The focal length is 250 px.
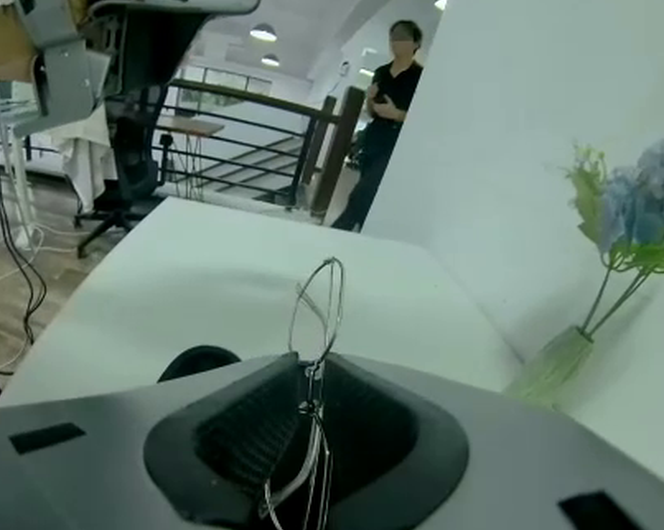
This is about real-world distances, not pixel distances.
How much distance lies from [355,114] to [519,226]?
171.3 cm

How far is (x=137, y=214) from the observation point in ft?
3.86

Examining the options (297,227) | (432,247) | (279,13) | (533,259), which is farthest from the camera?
(279,13)

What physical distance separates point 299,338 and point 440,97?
0.74 meters

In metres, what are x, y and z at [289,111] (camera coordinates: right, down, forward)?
(-0.299, -1.104, 1.553)

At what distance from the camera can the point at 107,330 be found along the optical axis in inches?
6.92

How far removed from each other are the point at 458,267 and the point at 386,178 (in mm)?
519

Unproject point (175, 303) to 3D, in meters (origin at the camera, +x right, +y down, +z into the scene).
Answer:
(-0.161, 0.044, 0.230)

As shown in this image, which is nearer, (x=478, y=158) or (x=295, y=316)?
(x=295, y=316)

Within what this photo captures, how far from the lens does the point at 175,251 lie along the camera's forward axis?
0.29 meters

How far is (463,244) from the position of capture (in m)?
0.47

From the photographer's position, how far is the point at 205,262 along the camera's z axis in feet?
0.97

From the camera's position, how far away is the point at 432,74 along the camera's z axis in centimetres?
63.2

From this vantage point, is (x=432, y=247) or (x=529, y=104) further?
(x=432, y=247)

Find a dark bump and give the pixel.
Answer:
(196, 361)

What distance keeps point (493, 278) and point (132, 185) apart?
141.2cm

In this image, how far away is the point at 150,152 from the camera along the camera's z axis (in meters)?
0.98

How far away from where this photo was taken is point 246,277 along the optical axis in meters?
0.30
